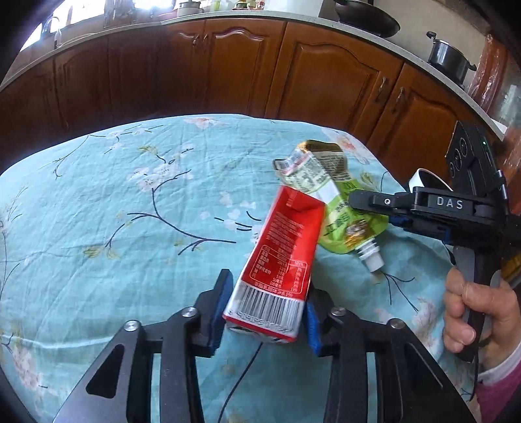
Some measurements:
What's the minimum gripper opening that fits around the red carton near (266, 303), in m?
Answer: Roughly 0.033 m.
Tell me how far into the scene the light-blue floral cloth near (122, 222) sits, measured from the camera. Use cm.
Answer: Roughly 15.3 cm.
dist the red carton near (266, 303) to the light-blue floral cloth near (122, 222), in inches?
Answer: Roughly 5.7 in.
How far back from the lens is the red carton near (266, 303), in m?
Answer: Roughly 0.091 m.
